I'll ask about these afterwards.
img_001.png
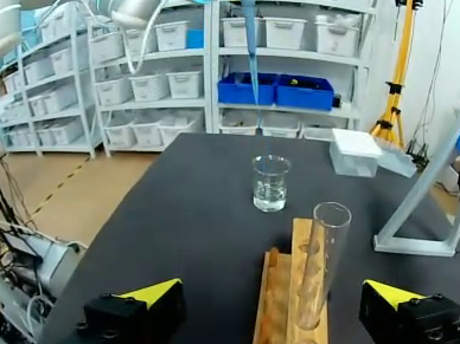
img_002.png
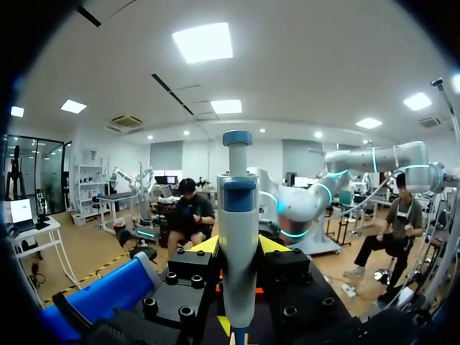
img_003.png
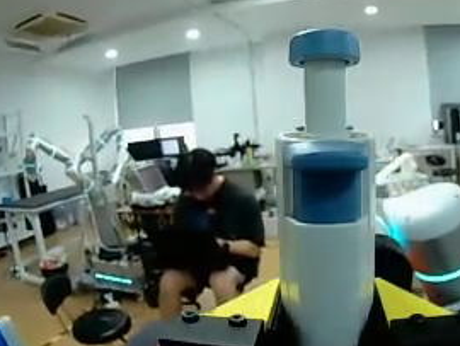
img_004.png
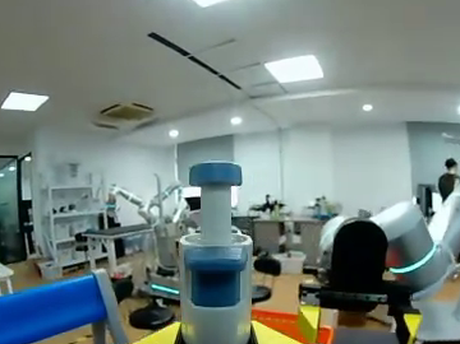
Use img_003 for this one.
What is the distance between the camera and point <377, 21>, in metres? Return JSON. {"answer_m": 4.341}
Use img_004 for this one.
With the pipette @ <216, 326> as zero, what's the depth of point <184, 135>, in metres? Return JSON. {"answer_m": 5.906}
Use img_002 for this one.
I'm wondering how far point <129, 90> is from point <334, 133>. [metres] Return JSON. {"answer_m": 5.501}
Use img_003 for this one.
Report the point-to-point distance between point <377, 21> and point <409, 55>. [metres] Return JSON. {"answer_m": 0.770}
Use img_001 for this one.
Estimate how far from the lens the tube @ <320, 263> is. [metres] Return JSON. {"answer_m": 0.131}
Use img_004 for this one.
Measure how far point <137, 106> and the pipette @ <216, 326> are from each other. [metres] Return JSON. {"answer_m": 4.297}
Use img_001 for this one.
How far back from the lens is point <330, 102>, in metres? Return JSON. {"answer_m": 1.651}
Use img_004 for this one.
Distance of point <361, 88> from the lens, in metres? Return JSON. {"answer_m": 3.405}
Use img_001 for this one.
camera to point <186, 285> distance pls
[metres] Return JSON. {"answer_m": 0.314}
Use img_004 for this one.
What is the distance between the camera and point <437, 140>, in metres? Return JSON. {"answer_m": 4.194}
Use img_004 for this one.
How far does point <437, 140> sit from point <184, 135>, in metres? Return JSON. {"answer_m": 5.365}
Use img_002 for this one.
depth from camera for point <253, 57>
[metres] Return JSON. {"answer_m": 1.462}
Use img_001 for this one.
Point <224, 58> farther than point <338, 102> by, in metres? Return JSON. {"answer_m": 0.298}
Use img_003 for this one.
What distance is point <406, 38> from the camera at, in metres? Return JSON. {"answer_m": 4.582}
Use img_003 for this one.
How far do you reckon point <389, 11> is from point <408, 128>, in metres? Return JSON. {"answer_m": 1.781}
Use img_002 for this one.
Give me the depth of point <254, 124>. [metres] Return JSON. {"answer_m": 3.888}
